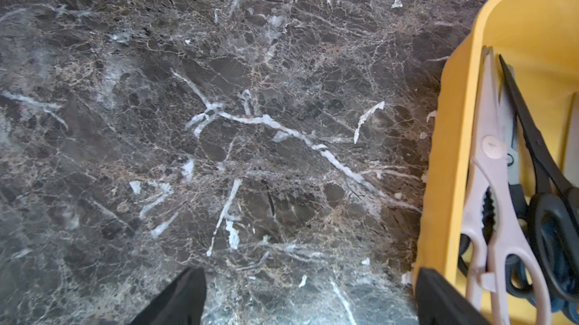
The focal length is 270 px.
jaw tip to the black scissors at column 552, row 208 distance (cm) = 20
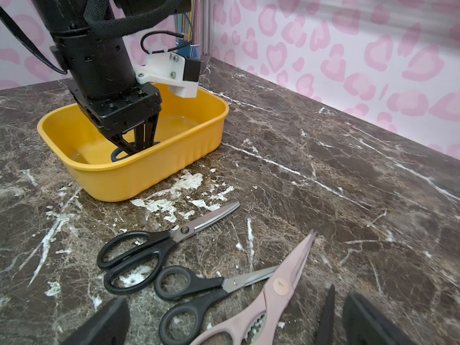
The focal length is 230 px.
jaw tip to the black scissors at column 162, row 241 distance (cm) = 17
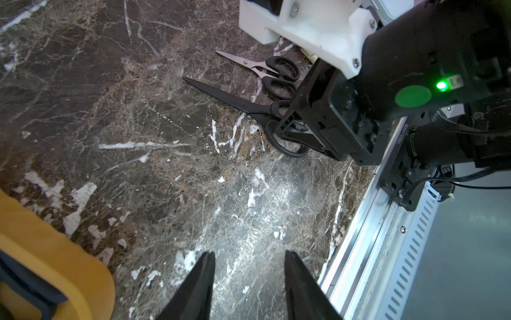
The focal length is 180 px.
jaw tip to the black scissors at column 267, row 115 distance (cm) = 16
